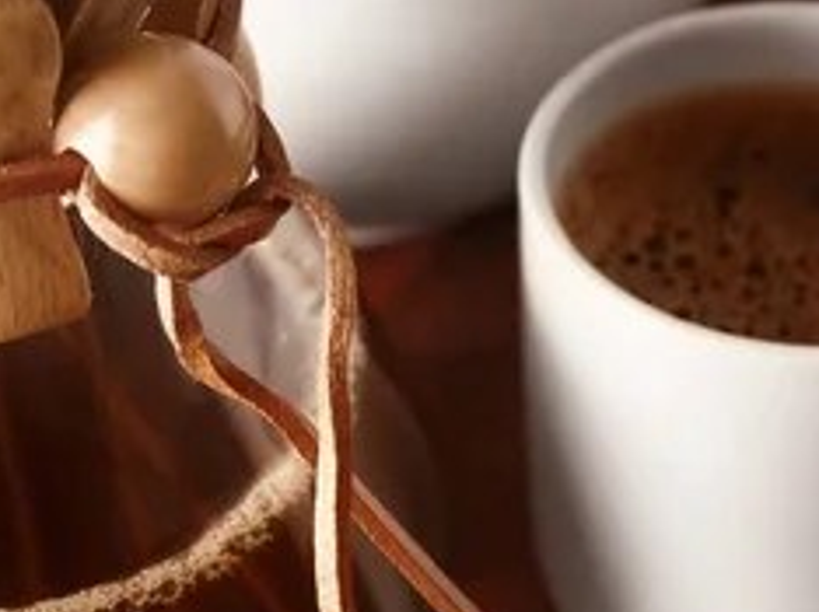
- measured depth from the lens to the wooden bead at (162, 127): 47.5 cm
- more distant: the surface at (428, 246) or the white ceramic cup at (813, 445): the surface at (428, 246)
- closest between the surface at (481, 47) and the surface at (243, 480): the surface at (243, 480)
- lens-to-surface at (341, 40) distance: 65.1 cm
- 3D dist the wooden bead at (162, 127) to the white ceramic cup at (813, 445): 12.6 cm
